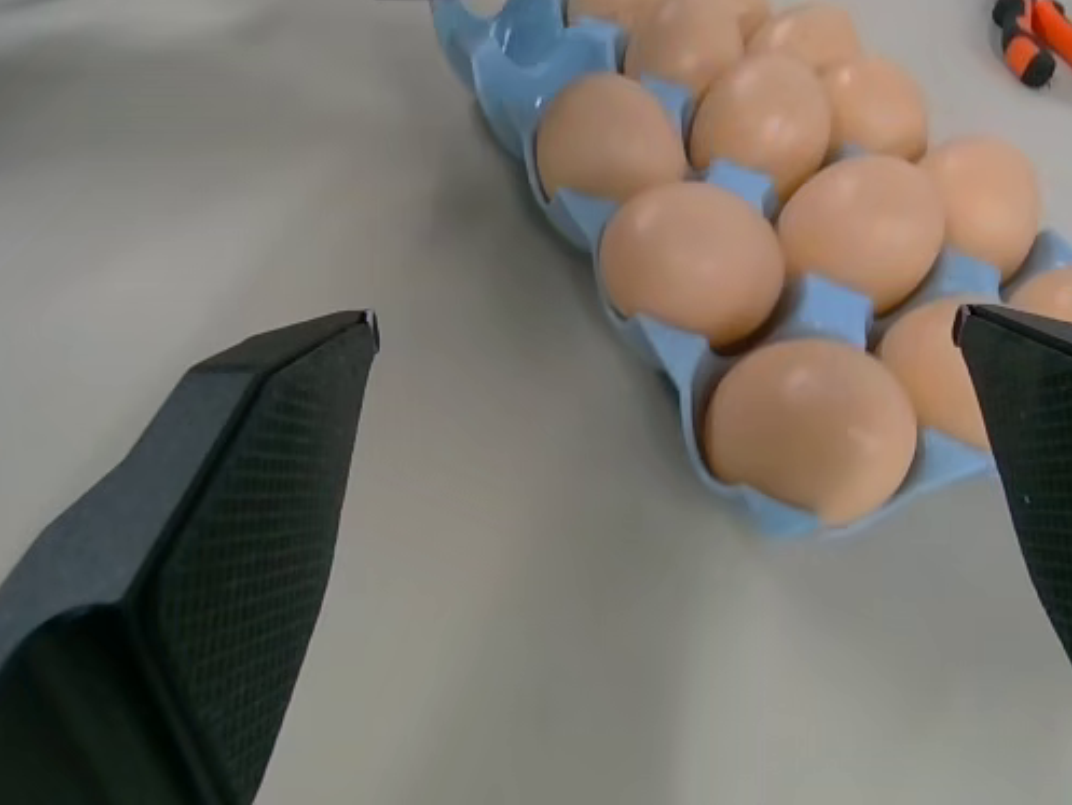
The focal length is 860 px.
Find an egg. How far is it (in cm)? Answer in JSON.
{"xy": [809, 428], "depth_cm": 17.5}
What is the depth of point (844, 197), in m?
0.23
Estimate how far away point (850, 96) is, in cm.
27.3
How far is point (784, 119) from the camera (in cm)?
25.3
